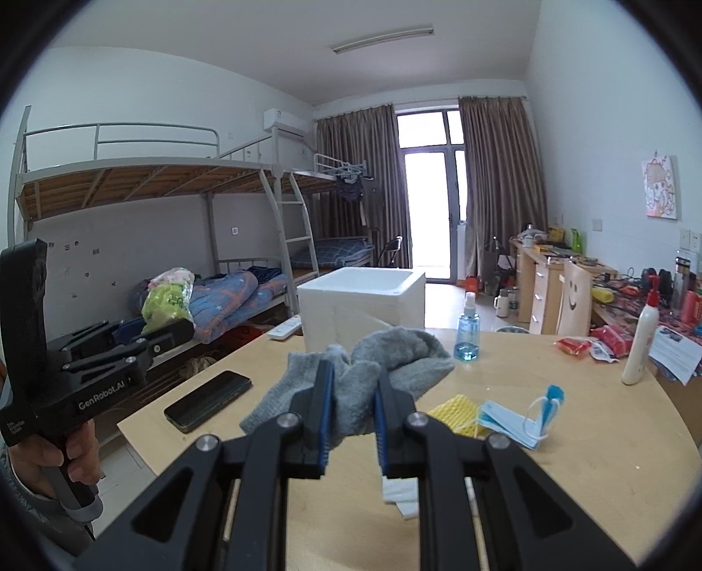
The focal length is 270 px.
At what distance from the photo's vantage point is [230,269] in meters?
2.577

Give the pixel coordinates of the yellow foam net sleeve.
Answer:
(456, 415)

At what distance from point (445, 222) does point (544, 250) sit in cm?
192.3

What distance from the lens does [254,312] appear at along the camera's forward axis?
175.6 centimetres

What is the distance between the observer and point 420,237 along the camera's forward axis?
377.6cm

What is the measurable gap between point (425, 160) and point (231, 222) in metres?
2.746

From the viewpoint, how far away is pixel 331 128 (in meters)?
3.650

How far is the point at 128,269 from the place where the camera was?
65.42 inches

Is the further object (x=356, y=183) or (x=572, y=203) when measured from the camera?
(x=356, y=183)

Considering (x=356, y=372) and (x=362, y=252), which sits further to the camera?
(x=362, y=252)

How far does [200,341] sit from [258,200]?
2.237 m

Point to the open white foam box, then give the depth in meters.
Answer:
(364, 303), 0.377 meters

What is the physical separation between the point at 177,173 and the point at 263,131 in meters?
2.001

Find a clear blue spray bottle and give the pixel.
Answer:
(468, 330)

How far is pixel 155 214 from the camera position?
185.3 cm

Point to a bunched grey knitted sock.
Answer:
(386,365)

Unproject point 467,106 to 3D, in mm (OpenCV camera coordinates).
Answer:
(1583, -2629, 2727)

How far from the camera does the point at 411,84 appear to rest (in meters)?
2.939

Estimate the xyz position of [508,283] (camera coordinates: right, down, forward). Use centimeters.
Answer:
(175.2, -17.0, 264.9)

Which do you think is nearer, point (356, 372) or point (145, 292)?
point (356, 372)

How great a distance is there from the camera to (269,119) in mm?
2798
